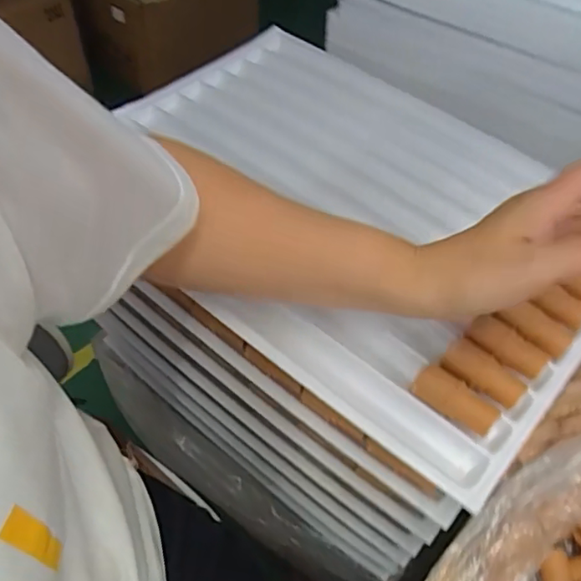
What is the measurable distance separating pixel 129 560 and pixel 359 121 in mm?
426

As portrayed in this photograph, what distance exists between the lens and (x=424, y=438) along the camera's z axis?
0.354 meters

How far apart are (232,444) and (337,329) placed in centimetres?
26.8

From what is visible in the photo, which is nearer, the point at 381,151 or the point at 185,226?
the point at 185,226

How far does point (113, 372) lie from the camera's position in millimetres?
746

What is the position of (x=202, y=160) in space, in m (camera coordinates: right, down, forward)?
(-0.053, -0.079, 0.363)

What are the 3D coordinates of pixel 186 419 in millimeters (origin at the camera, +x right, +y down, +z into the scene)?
(-122, 155, 669)

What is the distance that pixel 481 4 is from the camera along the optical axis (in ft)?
1.760

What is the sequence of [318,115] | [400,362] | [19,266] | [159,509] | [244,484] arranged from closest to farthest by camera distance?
[19,266]
[400,362]
[159,509]
[318,115]
[244,484]

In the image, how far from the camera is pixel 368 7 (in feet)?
2.036

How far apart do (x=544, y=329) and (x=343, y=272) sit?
0.161 m

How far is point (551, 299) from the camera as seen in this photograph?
0.403m

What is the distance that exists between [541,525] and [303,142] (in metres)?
0.373

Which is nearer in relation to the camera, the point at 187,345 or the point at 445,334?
the point at 445,334

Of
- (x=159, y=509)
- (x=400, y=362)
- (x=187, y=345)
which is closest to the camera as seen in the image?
(x=400, y=362)

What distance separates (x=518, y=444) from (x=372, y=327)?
4.94 inches

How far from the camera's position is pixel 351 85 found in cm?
59.6

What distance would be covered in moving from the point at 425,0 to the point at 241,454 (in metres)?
0.498

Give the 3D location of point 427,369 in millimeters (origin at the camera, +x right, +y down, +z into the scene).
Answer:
(91, 52, 365)

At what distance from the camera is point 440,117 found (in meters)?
0.555

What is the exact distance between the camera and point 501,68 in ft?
1.849

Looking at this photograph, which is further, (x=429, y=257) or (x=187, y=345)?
(x=187, y=345)

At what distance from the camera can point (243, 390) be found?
488mm
